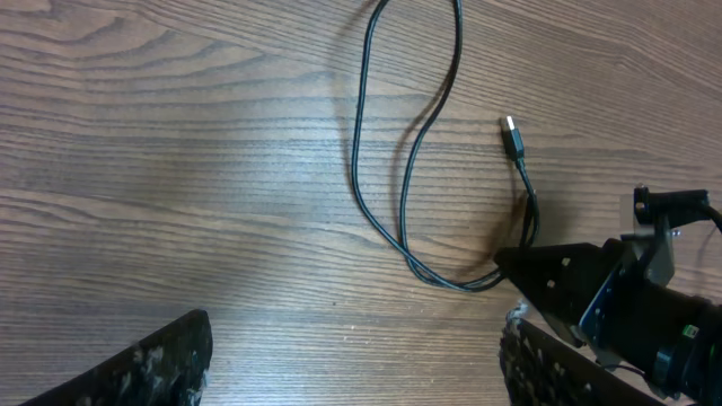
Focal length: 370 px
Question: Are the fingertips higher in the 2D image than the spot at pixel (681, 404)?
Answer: Yes.

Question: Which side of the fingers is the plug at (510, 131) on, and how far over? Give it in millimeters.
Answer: 136 mm to the right to line up with the plug at (510, 131).

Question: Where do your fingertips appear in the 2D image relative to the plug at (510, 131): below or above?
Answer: In the 2D image, the fingertips are below the plug at (510, 131).

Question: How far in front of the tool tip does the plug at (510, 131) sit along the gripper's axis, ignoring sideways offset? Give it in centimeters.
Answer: Estimated 26.0 cm.

